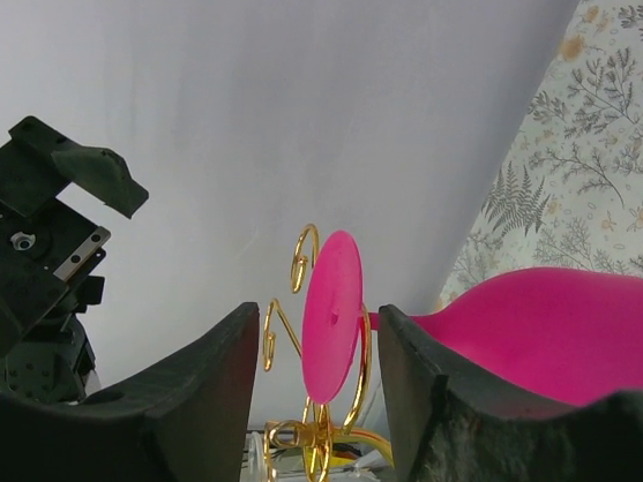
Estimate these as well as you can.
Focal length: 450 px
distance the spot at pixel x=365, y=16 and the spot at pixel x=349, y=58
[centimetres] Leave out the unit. 5.2
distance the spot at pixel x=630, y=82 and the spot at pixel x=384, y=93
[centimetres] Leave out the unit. 28.0
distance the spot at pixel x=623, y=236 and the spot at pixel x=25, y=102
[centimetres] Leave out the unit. 68.3
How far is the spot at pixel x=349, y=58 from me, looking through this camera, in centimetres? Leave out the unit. 58.4
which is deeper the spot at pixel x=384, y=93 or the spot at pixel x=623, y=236 spot at pixel x=384, y=93
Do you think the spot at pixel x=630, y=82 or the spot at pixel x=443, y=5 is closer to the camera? spot at pixel x=630, y=82
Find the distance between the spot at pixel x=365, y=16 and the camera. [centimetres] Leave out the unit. 56.3
